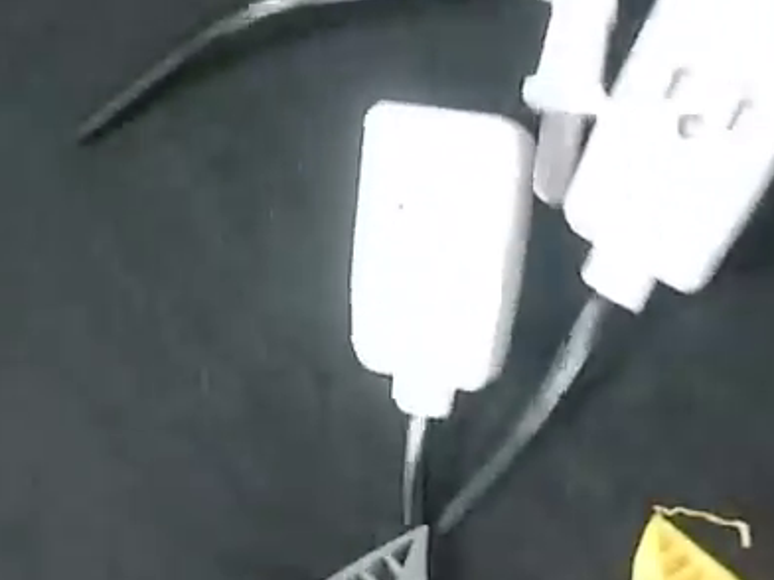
Q: If the white connector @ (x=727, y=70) is your reference, is the white plug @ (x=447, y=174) up or down in this image?
A: down
Q: The white connector: which way does the white plug have to move to get there, right or left?
A: right
Q: Quick check: is the white plug narrow enough for fingers that open to 76 mm? Return a boolean.
A: true
